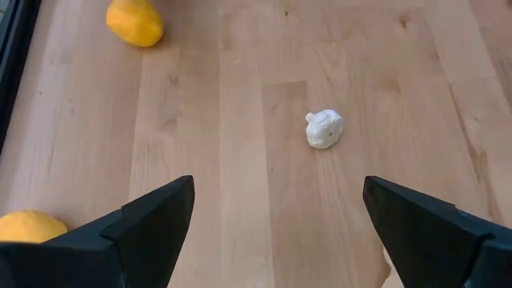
(1) What translation, sideways and vertical only, points the jaws at the yellow lemon at (134, 19)? Answer in a sentence.
Solution: Move 5.7 inches to the left and 3.5 inches up to align with the yellow lemon at (134, 19).
(2) Quick check: fingertips to the yellow lemon at (134, 19), along the approach axis, how far? Tell me briefly.
Solution: Around 8.2 inches to go.
(3) What is the projected distance from the fingertips to the garlic bulb at (324, 128) along the approach direction? Tell me briefly.
Solution: 4.8 inches or so.
(4) Which direction and how far sideways to align the fingertips with the garlic bulb at (324, 128)? Answer in a sentence.
Solution: My estimate is 1.9 inches to the right.
